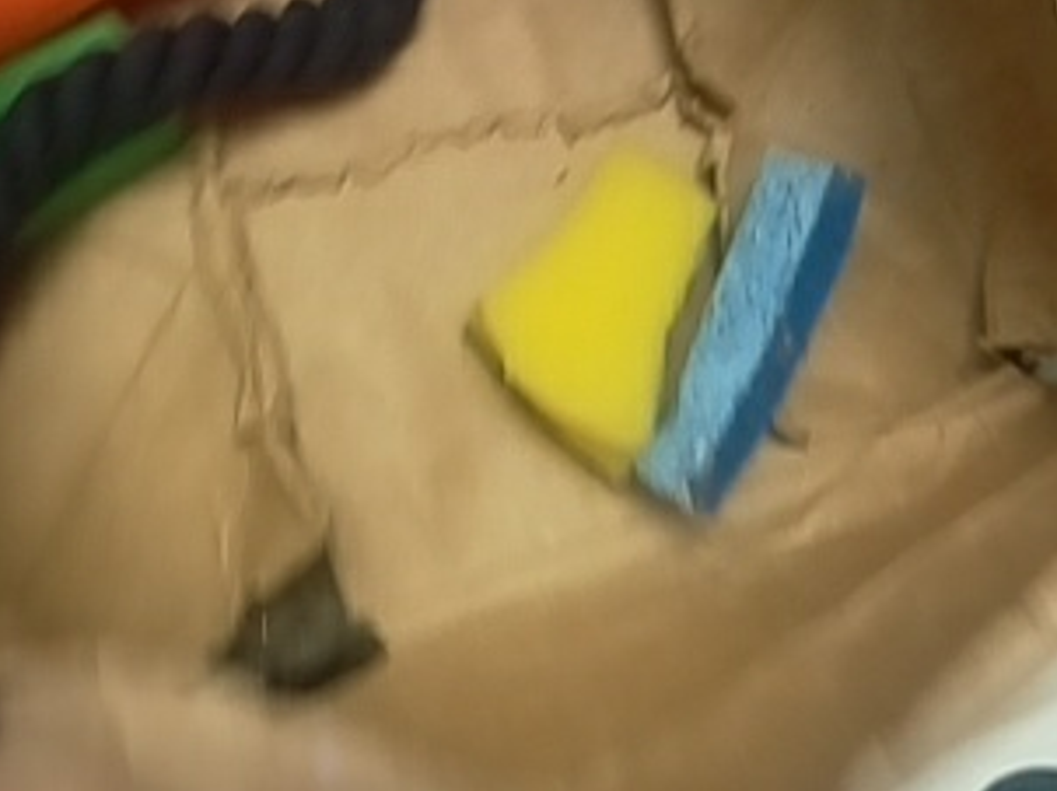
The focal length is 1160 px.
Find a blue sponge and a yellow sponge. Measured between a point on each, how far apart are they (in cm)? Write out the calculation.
Blue sponge: at (799, 215), depth ≈ 21.9 cm
Yellow sponge: at (575, 327), depth ≈ 23.2 cm
Offset across the image ≈ 4.6 cm
Depth offset = 23.2 − 21.9 = 1.3 cm
Total distance = √(offset across the image² + depth offset²) = √(4.6² + 1.3²) = 4.8 cm
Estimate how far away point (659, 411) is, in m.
0.235
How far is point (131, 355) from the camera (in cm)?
24.3
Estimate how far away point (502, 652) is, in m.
0.242
